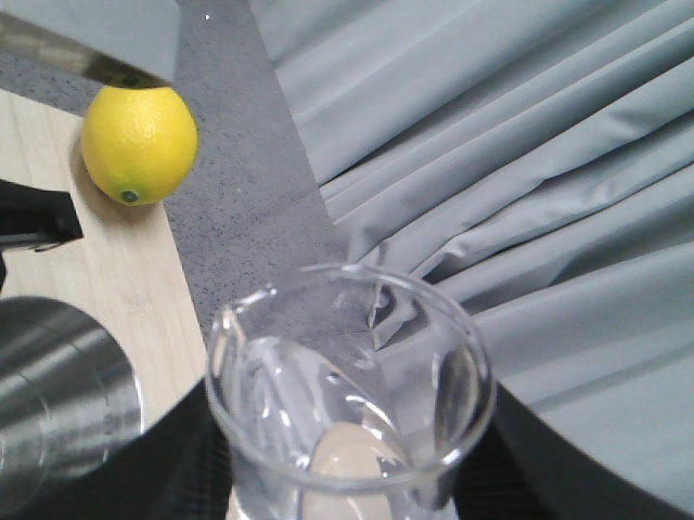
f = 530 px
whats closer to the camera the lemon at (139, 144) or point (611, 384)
The lemon at (139, 144).
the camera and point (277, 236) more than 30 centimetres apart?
Yes.
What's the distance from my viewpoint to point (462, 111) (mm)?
660 millimetres.
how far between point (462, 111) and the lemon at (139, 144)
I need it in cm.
46.0 centimetres.
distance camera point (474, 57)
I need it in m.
0.635 metres.
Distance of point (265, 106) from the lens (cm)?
67.2 centimetres.
